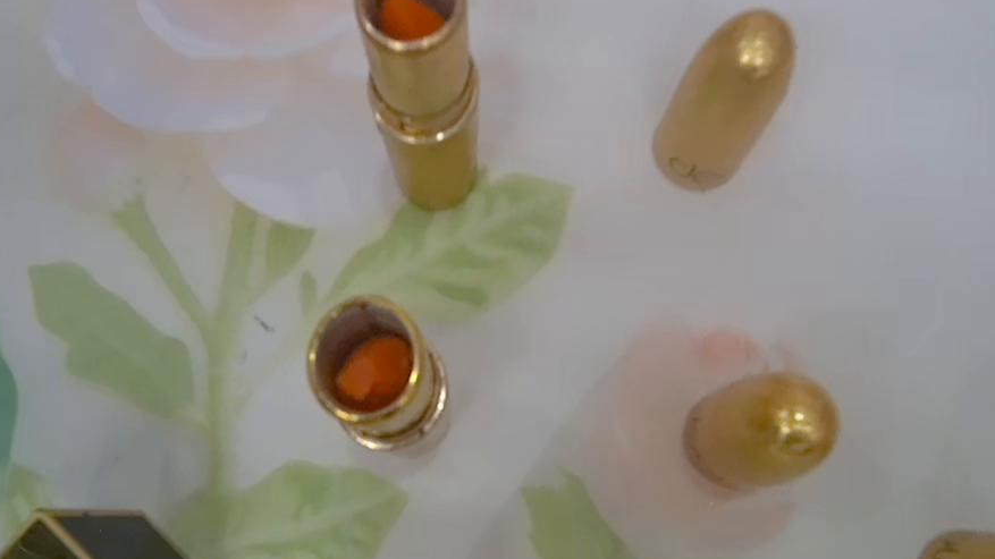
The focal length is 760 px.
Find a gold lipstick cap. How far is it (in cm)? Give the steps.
Location: (724, 104)
Edges: (677, 184), (776, 14)
Span in pixels = sqrt((776 - 677)**2 + (184 - 14)**2) = 197 px
Real span ~ 3.6 cm
Depth = focal length * real span / span in pixels = 760 * 3.6 / 197 = 13.9 cm
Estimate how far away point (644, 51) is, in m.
0.167
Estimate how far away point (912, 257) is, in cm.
15.8
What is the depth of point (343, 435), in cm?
15.8
